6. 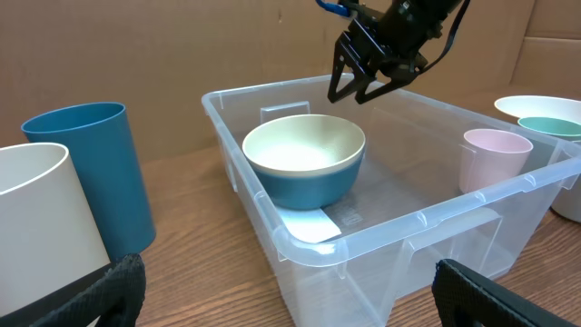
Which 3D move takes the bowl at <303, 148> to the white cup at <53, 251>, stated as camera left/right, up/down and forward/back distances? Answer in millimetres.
left by 189 millimetres, then down by 87 millimetres, then back by 270 millimetres
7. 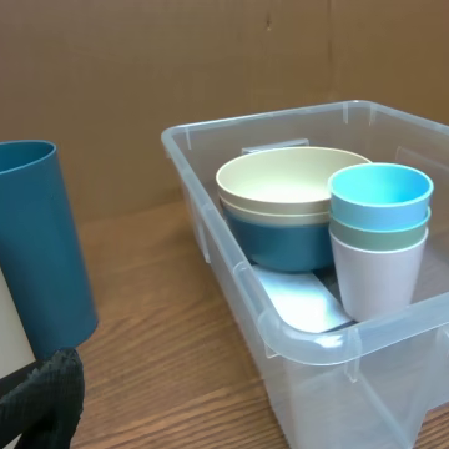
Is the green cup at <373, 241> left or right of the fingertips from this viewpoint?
right
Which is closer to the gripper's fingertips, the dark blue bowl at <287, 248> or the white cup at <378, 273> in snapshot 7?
the white cup
